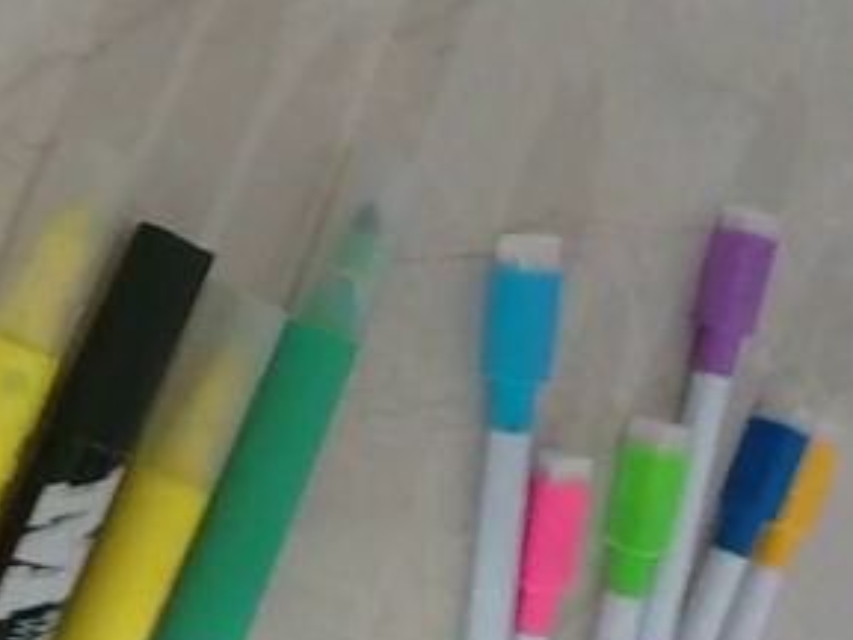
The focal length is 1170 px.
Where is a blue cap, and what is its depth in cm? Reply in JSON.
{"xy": [771, 451], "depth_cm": 28.8}
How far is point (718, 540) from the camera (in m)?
0.291
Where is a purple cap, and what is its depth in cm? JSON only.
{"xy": [736, 268], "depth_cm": 27.4}
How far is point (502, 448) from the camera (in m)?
0.248
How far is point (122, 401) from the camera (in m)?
0.197
